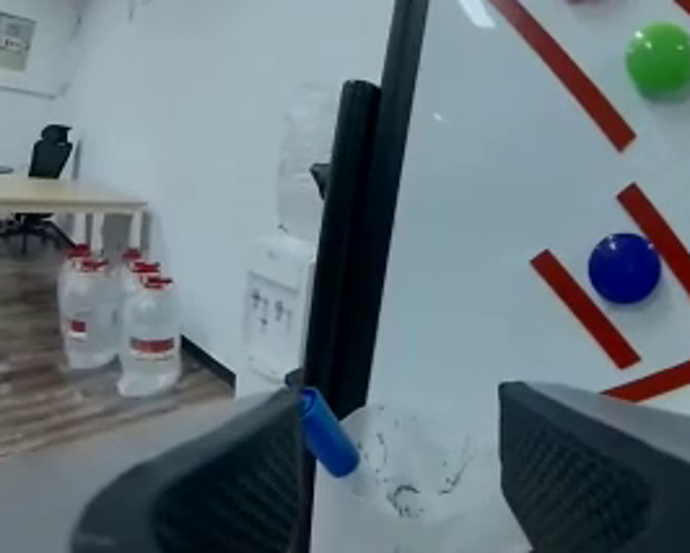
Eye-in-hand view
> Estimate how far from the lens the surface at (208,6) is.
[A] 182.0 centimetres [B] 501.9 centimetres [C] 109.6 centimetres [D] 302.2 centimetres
[A]
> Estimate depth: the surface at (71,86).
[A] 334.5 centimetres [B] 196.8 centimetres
[A]
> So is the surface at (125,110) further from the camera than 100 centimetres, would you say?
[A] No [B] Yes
[B]
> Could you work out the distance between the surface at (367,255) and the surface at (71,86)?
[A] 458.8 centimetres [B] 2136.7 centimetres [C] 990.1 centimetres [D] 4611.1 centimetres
[A]
